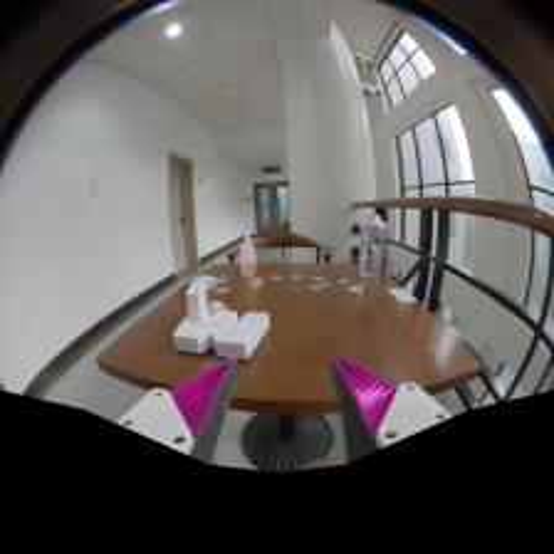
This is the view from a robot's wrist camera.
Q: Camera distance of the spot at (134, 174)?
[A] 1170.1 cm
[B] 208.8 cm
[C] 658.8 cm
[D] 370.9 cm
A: [B] 208.8 cm
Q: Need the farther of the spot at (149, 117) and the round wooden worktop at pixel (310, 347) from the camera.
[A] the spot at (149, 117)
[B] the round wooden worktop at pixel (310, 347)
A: [A] the spot at (149, 117)
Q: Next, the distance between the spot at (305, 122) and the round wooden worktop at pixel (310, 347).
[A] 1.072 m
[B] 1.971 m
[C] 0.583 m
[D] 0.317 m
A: [B] 1.971 m
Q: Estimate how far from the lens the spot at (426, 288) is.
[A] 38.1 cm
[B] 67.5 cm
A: [B] 67.5 cm
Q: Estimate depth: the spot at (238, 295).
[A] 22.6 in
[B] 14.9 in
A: [A] 22.6 in
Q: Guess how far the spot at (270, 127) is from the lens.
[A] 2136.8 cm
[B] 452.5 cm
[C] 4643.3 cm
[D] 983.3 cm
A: [B] 452.5 cm
